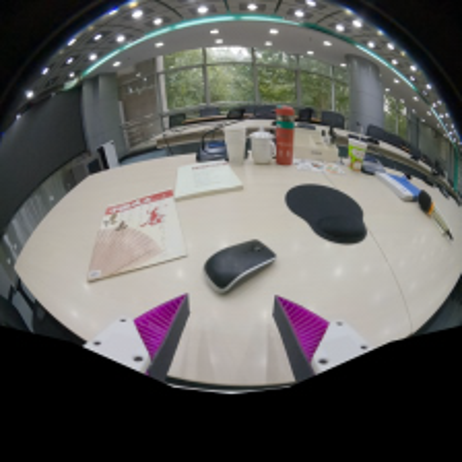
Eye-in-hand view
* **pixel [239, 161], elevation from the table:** 1.6 cm
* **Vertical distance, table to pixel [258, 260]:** 2.0 cm
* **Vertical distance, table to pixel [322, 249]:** 0.0 cm
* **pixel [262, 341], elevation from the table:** 0.0 cm
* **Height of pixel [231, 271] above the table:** 2.5 cm
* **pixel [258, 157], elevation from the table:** 2.8 cm
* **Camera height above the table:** 21.8 cm
